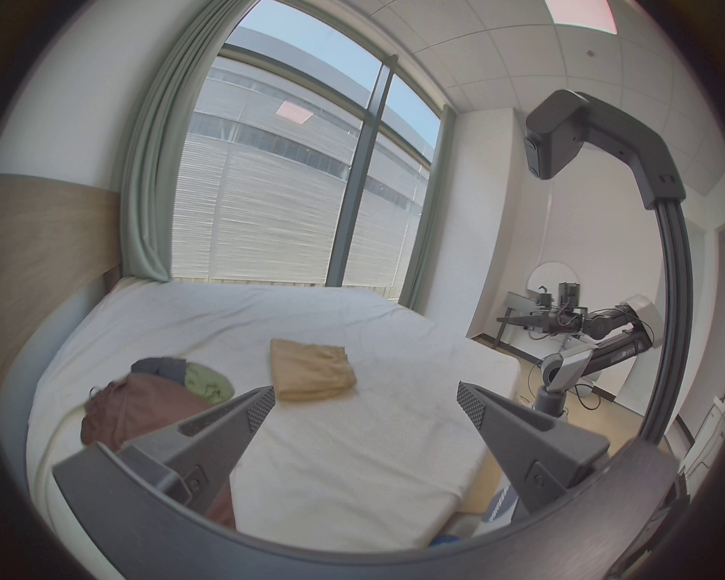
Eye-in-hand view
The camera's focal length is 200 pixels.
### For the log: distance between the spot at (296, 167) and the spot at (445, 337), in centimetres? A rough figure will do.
160

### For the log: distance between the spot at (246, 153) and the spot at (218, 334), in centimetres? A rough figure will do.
120

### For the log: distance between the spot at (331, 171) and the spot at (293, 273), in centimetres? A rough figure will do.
92

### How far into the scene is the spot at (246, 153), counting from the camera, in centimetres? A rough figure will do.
103

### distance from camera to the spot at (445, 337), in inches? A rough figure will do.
44

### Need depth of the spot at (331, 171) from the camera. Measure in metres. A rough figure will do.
1.49

